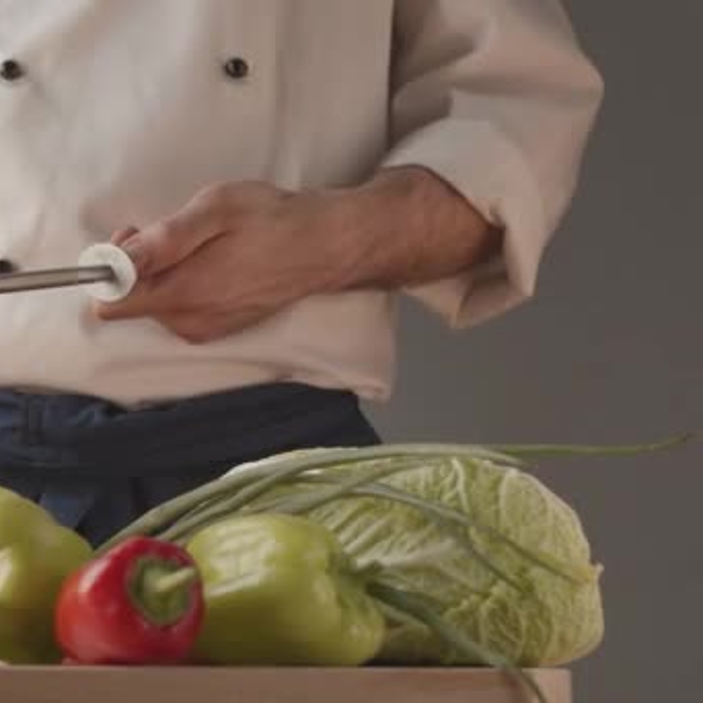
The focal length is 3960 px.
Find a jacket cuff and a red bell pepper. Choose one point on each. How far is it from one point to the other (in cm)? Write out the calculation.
Jacket cuff: pixel (496, 204), depth ≈ 255.6 cm
Red bell pepper: pixel (132, 605), depth ≈ 182.1 cm
Gap across the image ≈ 32.4 cm
Depth gap = 255.6 − 182.1 = 73.5 cm
Straight-line distance = √(gap across the image² + depth gap²) = √(32.4² + 73.5²) = 80.3 cm
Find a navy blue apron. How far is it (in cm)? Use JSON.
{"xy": [40, 451], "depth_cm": 246.7}
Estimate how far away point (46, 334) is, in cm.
248.4
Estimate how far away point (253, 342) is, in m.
2.503
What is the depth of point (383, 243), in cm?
250.2
